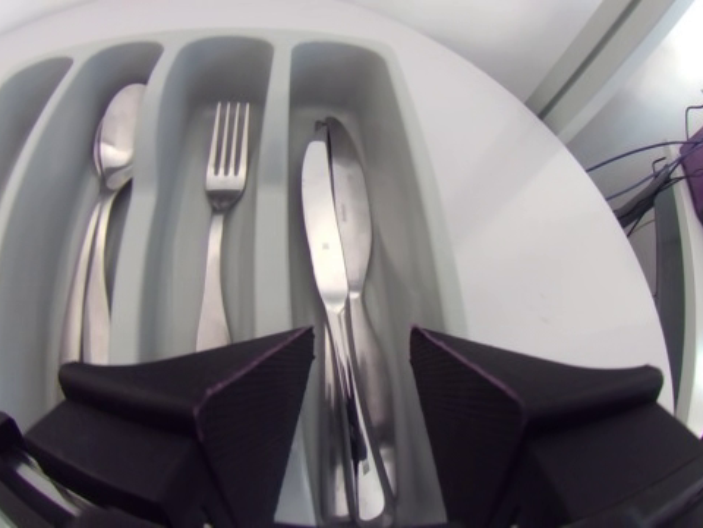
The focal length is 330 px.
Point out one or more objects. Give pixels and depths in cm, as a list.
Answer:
- spoon (114, 140): 14.6 cm
- grey drawer organizer (276, 176): 14.9 cm
- fork (221, 163): 16.9 cm

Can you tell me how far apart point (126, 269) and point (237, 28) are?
14.6 centimetres

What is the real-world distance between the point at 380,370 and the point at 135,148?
0.156 m

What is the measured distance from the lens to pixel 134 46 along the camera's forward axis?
5.25 inches

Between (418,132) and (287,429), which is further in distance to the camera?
(418,132)

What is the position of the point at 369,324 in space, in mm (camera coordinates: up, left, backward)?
(-28, -8, -153)

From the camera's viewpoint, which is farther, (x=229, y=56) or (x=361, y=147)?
(x=361, y=147)

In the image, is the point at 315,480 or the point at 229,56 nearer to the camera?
the point at 315,480

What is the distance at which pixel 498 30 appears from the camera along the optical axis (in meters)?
0.402

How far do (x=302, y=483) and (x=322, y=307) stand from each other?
0.080 metres

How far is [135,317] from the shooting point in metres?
0.116

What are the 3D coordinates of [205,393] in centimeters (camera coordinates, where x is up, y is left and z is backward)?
(-2.4, 2.7, -5.4)

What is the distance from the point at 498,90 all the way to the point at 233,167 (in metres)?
0.289

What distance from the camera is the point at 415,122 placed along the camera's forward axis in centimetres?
15.0

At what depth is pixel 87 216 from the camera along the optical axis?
142mm

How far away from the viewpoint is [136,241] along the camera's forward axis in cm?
12.7

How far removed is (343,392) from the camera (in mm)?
138

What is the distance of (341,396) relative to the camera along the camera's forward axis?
13.8 centimetres
